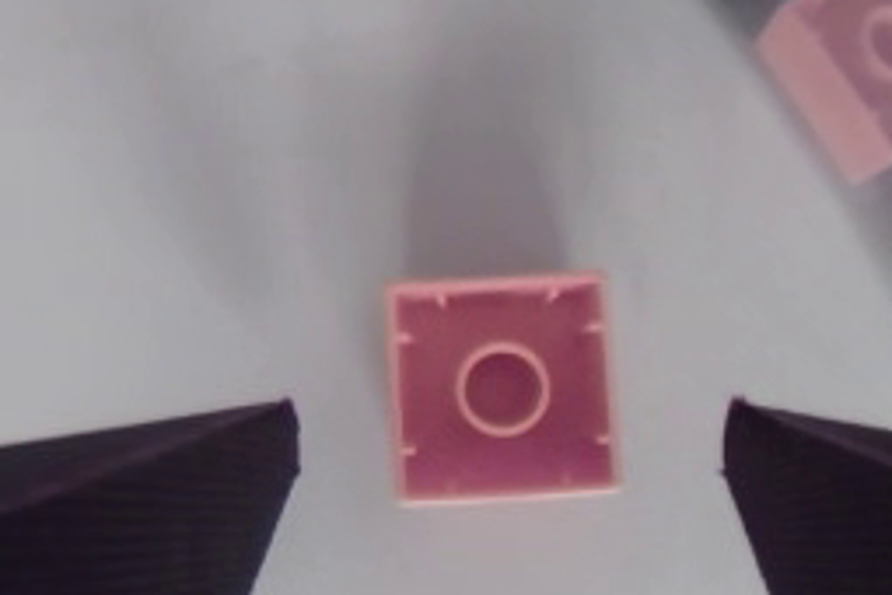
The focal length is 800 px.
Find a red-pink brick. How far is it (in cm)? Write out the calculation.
Position in the image: (501, 386)
Edge pixels: (494, 276), (506, 496)
Size in the image = √((506 - 494)² + (496 - 276)²) = 220 px
Real size ≈ 3.1 cm
Depth = focal length · real size / size in the image = 800 · 3.1 / 220 = 11.3 cm
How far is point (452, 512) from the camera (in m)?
0.125
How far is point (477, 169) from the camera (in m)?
0.137
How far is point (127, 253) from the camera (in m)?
0.131
